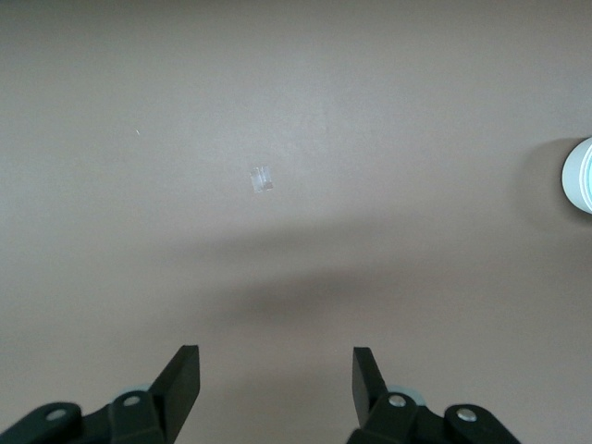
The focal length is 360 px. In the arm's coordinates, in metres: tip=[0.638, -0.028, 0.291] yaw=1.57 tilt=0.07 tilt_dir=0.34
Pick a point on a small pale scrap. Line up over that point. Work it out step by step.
Small pale scrap: pixel (260, 175)
Spot straight below the gripper: (285, 240)
Gap right in the picture ≈ -0.029 m
Gap up in the picture ≈ 0.082 m
Picture right, in the arm's axes = (cos(yaw), sin(yaw)) = (cos(1.57), sin(1.57)) = (0.001, 1.000)
Picture up, in the arm's axes = (-sin(yaw), cos(yaw)) = (-1.000, 0.001)
Move = gap right × picture right + gap up × picture up = -0.029 × (0.001, 1.000) + 0.082 × (-1.000, 0.001) = (-0.082, -0.029) m
Target = tip + move = (0.638, -0.028) + (-0.082, -0.029) = (0.556, -0.057) m
Distance to move = √((-0.082)² + (-0.029)²) = 0.087 m
Already lined up (within 0.02 m)? 0.087 ≥ 0.02, so no
